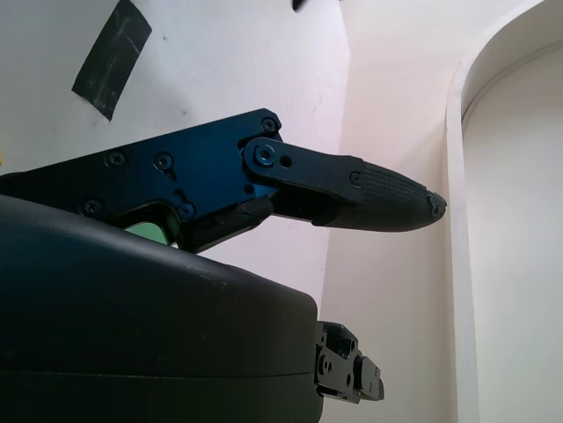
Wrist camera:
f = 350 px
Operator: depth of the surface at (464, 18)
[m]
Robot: 0.840 m.
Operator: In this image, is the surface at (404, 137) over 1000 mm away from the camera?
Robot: no
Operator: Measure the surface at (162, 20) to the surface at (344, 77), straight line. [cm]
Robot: Close to 70.0 cm.
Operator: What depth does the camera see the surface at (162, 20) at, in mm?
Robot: Its depth is about 265 mm.
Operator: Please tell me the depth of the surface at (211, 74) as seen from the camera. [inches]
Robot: It's roughly 13.0 in from the lens.
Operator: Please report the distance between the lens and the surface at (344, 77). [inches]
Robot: Looks like 35.1 in.
